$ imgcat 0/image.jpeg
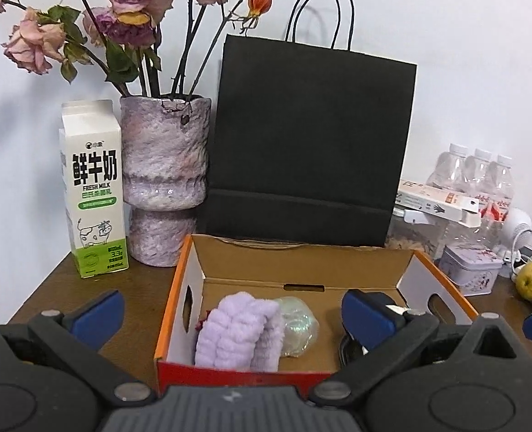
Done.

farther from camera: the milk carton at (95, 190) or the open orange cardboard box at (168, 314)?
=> the milk carton
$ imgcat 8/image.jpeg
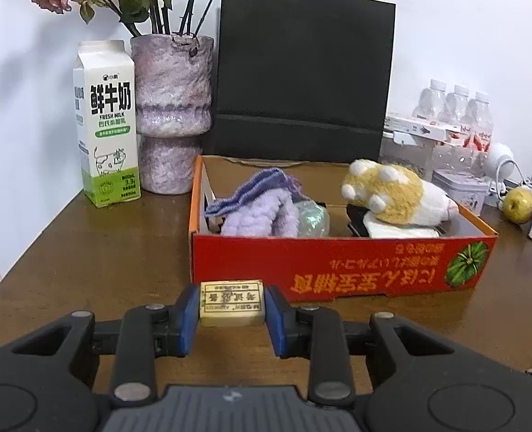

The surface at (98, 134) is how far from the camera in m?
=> 0.407 meters
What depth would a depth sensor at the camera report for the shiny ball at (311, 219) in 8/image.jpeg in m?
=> 0.357 meters
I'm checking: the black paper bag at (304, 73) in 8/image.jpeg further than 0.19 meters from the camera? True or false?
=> true
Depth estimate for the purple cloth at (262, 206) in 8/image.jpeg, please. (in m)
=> 0.319 meters
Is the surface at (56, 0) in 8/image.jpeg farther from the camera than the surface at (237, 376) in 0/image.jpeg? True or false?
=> true
